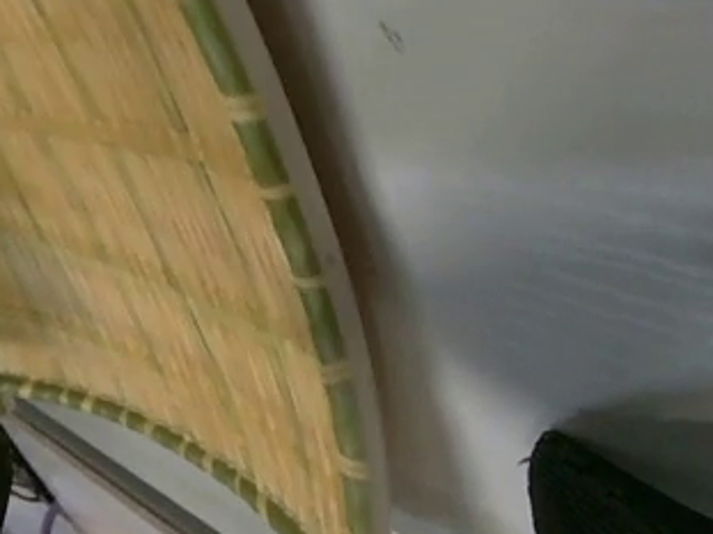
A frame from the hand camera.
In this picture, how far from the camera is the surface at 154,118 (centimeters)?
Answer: Relative to the camera, the surface at 154,118 sits at a depth of 17.2 centimetres.
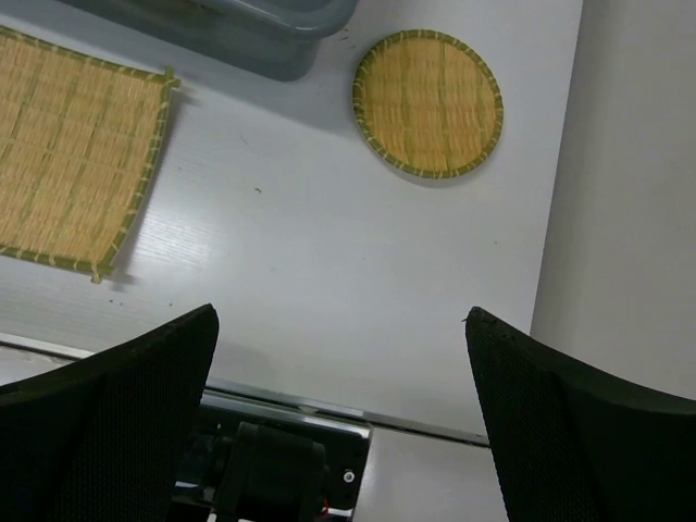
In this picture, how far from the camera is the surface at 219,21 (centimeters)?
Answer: Relative to the camera, the surface at 219,21 sits at a depth of 39.2 centimetres.
